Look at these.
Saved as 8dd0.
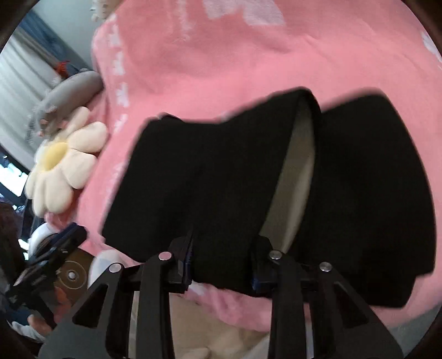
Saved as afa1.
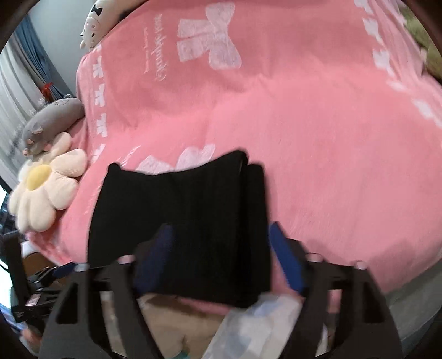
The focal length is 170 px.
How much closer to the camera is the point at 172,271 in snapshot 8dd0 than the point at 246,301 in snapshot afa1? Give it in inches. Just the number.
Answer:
2.5
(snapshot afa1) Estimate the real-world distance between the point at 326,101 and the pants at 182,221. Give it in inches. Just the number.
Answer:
13.1
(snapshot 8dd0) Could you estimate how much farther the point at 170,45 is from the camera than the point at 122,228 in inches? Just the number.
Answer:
10.2
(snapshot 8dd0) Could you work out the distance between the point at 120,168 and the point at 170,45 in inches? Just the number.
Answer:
17.0
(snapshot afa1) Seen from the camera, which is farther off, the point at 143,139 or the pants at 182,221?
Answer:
point at 143,139
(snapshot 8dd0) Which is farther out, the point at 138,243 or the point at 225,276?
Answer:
point at 138,243
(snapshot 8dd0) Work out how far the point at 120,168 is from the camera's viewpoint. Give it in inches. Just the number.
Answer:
14.0
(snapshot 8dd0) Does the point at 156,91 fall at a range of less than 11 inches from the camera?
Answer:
No
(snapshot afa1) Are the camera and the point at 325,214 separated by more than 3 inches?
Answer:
Yes
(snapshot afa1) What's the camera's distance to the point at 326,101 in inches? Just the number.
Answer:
10.3
